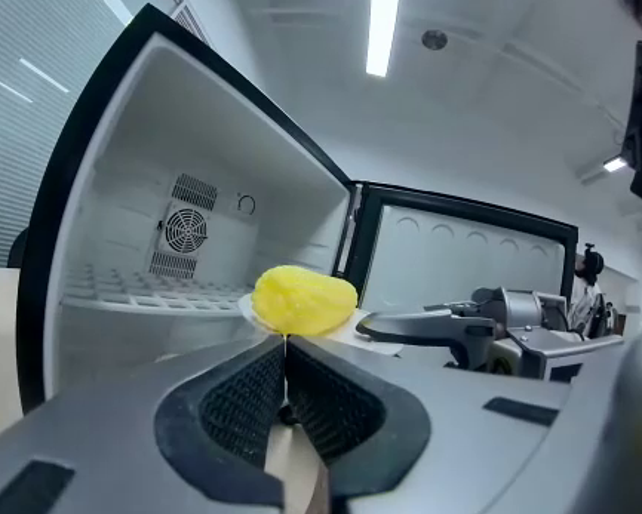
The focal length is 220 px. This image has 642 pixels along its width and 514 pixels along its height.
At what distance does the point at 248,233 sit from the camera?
461 millimetres

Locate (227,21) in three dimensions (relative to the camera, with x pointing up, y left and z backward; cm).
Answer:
(185.2, 66.1, -107.5)

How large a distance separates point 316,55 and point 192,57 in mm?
2776

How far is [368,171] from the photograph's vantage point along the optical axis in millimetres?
2540

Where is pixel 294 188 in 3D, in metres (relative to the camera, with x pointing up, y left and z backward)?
(0.127, 0.048, -0.402)

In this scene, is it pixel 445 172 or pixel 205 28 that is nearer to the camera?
pixel 205 28

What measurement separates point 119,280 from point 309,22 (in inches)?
103.90

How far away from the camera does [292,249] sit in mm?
429

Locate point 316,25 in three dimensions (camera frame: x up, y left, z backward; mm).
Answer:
(2243, -63, -1521)

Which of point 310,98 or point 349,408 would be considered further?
point 310,98

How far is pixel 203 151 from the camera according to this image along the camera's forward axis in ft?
0.984

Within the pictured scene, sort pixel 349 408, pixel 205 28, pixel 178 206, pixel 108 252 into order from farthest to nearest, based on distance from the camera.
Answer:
pixel 205 28, pixel 178 206, pixel 108 252, pixel 349 408

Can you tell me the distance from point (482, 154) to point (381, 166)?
4.217 ft

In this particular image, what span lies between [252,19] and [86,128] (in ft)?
8.045

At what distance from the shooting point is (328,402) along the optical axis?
0.085 m

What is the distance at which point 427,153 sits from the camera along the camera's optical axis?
242.5cm

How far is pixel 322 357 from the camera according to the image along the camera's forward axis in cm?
9.1

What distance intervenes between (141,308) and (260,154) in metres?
0.248

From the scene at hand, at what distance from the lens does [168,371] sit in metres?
0.068

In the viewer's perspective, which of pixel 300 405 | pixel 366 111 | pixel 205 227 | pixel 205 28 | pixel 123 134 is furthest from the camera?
pixel 366 111

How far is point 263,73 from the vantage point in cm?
184.1

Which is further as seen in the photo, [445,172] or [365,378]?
[445,172]

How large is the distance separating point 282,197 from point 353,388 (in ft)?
1.391
